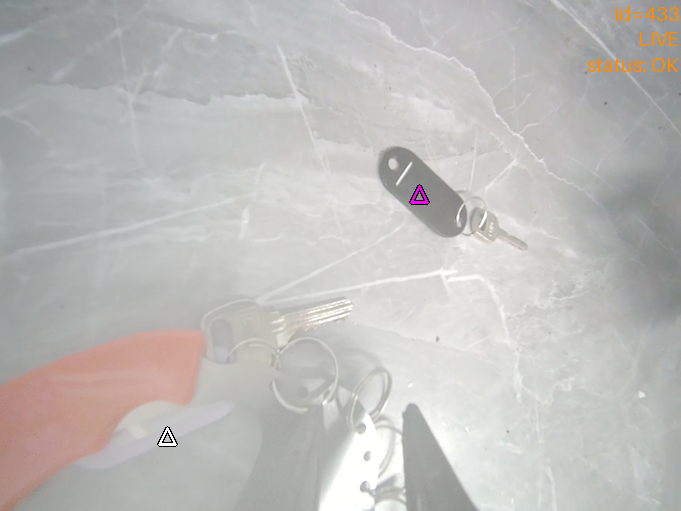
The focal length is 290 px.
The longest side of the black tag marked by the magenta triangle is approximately 50 mm.
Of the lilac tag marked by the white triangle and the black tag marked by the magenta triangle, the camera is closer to the lilac tag.
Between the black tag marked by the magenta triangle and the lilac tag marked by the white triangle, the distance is 123 mm.
